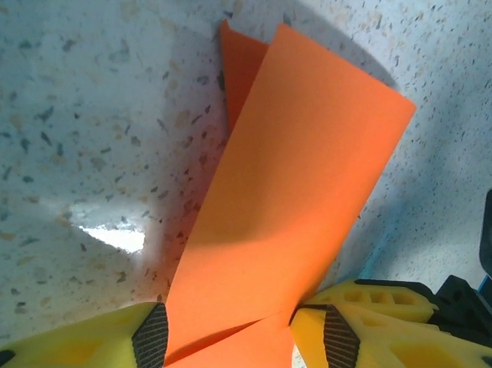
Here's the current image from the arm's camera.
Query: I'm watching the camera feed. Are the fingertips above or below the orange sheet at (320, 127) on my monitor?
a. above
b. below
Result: b. below
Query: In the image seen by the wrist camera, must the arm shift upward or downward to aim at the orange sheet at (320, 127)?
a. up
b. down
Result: a. up
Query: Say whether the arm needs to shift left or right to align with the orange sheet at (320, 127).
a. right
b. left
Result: a. right
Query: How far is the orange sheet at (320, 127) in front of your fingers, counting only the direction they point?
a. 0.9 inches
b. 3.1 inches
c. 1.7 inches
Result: c. 1.7 inches
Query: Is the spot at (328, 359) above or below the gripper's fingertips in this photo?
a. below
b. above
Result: a. below
